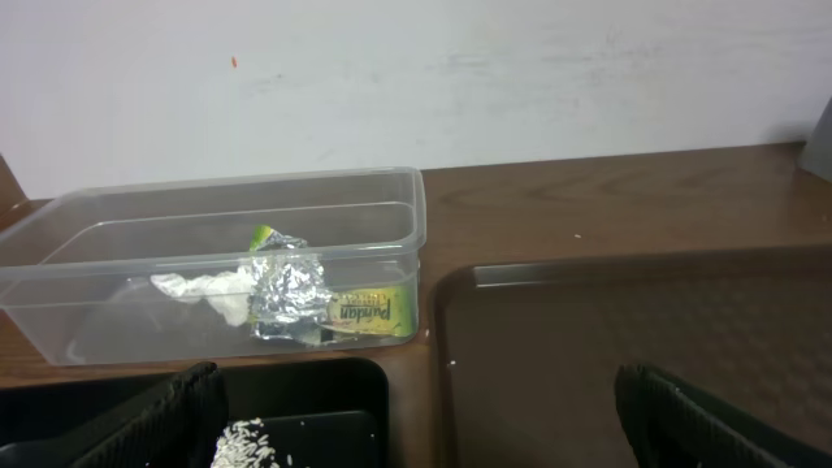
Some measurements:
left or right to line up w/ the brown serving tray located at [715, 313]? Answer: right
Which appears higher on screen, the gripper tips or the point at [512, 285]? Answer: the point at [512, 285]
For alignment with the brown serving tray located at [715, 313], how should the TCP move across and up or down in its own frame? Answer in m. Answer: 0.236 to the right / 0.131 down
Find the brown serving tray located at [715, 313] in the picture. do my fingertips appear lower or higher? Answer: lower
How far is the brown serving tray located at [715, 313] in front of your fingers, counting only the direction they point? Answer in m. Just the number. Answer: 0.202
